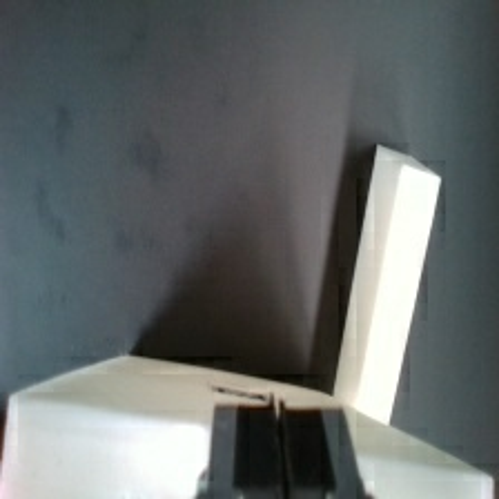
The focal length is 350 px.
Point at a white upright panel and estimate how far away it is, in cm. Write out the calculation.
Location: (390, 279)
Opposite edges: (353, 278), (417, 290)
Apparent size = √((417 − 353)² + (290 − 278)²) = 65 px
Real size ≈ 3.5 cm
Distance = focal length × real size / apparent size = 350 × 3.5 / 65 = 18.8 cm
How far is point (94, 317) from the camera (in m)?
0.204
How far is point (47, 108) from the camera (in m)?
0.181
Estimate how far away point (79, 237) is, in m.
0.195
